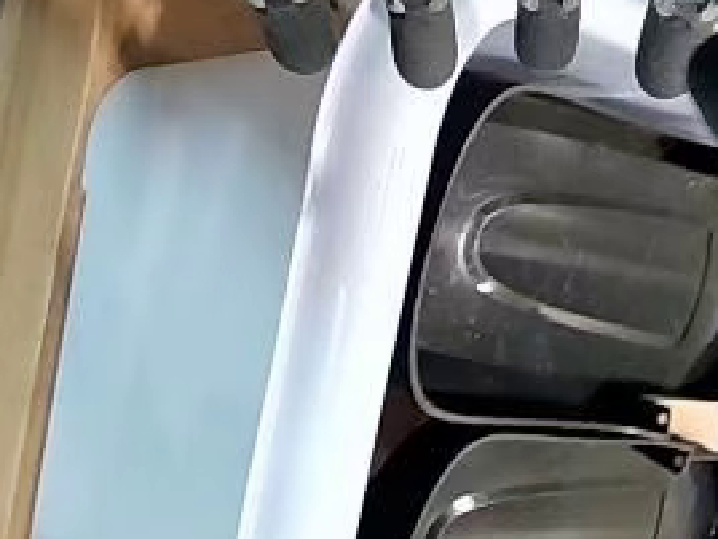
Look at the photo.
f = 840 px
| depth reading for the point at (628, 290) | 37.6 cm |
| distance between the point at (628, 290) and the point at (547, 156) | 8.8 cm |
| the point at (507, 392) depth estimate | 34.5 cm |
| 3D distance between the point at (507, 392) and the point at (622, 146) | 11.5 cm |
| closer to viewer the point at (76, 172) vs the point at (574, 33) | the point at (574, 33) |
